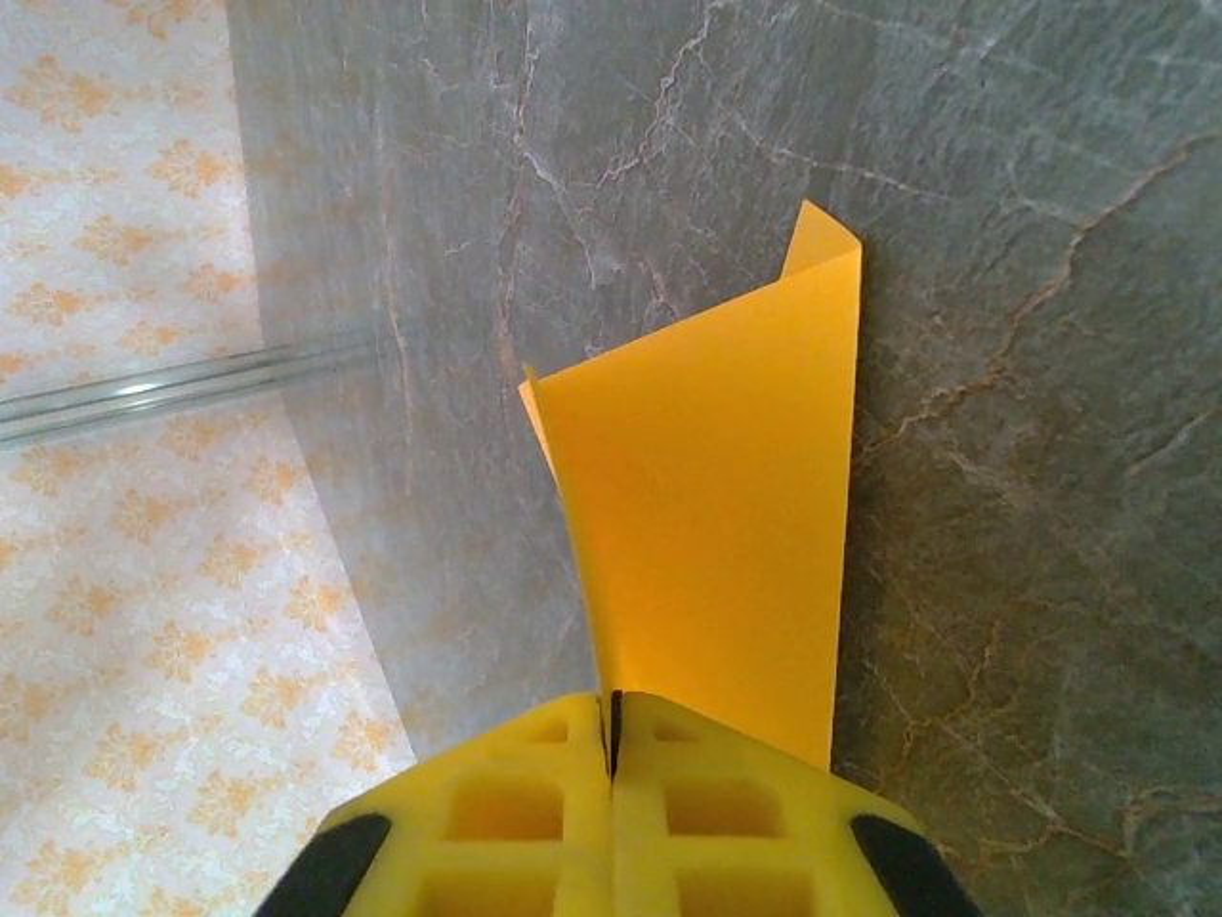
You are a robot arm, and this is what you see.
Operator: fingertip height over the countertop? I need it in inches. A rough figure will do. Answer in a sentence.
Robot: The fingertips are 2 inches off the countertop.
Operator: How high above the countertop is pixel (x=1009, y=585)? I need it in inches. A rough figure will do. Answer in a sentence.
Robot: Measured up from the countertop, pixel (x=1009, y=585) is at 0 inches.
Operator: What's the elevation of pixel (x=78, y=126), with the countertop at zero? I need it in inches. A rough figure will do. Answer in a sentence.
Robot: Relative to the countertop, the height of pixel (x=78, y=126) is 4 inches.
